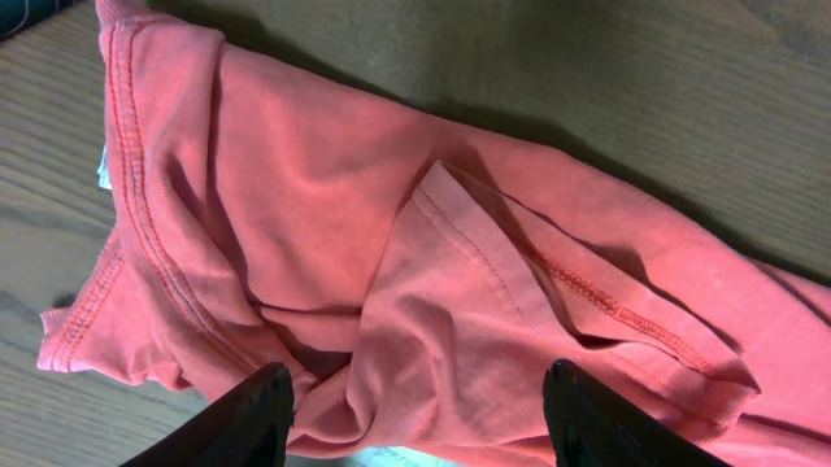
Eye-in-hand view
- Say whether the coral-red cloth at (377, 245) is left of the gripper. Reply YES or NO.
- YES
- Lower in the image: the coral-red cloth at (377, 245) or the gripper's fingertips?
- the gripper's fingertips
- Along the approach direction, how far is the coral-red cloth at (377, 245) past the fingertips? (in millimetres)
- about 90 millimetres
